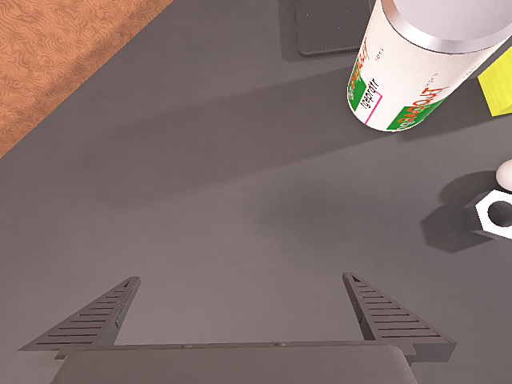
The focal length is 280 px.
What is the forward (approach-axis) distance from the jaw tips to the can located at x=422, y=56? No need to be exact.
Roughly 5cm.
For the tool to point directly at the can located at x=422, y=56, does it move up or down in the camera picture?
Up.
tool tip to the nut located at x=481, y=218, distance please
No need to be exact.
Roughly 19cm.
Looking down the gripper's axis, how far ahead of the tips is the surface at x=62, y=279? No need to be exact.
Roughly 8cm.
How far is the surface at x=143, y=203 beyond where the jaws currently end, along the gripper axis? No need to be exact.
Roughly 12cm.
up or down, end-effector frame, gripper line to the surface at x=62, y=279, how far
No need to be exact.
Down 8cm.
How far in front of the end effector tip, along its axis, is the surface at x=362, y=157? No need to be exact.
Roughly 12cm.
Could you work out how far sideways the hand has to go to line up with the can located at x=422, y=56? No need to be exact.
Right 10cm.
